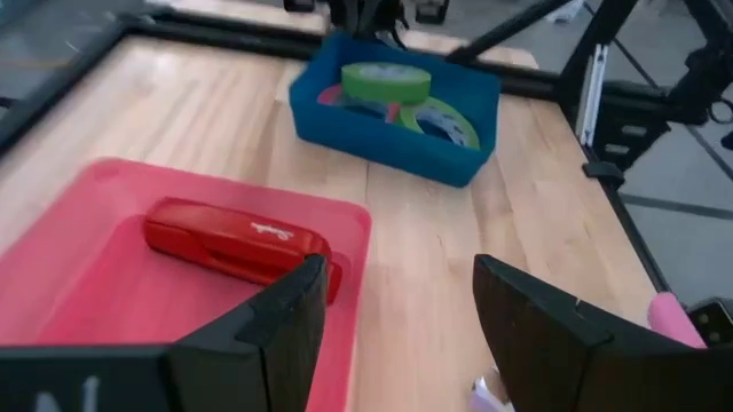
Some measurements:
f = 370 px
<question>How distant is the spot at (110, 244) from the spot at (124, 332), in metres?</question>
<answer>0.092</answer>
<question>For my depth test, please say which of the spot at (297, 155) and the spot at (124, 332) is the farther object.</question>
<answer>spot at (297, 155)</answer>
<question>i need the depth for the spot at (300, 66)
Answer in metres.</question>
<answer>0.595</answer>
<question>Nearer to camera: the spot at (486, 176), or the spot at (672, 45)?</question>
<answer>spot at (486, 176)</answer>
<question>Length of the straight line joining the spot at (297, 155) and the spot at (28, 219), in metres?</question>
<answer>0.271</answer>
